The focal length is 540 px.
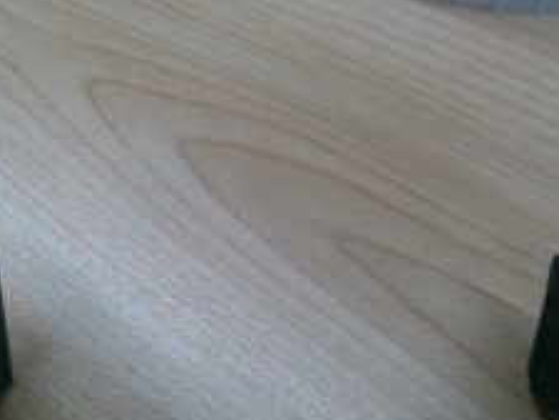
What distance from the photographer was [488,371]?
0.098 meters

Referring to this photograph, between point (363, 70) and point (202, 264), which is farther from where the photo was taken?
point (363, 70)

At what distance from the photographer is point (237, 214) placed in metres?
0.109

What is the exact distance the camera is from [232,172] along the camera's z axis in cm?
11.4

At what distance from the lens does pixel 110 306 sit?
0.097m

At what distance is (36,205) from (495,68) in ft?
0.359

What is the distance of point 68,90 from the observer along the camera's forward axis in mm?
122

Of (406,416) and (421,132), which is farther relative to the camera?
(421,132)

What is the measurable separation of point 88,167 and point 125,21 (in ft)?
0.146

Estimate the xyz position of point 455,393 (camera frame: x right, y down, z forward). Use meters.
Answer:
(0.030, 0.032, 0.095)

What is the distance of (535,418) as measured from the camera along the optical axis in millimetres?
94

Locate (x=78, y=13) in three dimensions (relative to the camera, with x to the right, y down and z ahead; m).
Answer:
(-0.051, -0.050, 0.135)

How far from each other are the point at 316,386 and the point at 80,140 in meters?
0.071

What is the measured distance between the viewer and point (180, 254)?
0.104 metres

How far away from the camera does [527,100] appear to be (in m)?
0.131

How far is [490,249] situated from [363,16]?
0.067 metres

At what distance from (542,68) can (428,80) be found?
28mm

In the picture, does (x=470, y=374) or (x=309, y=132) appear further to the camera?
(x=309, y=132)

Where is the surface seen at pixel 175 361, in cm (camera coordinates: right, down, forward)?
(-1.9, 2.7, 9.3)

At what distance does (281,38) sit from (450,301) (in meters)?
0.074

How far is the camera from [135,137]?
0.117m
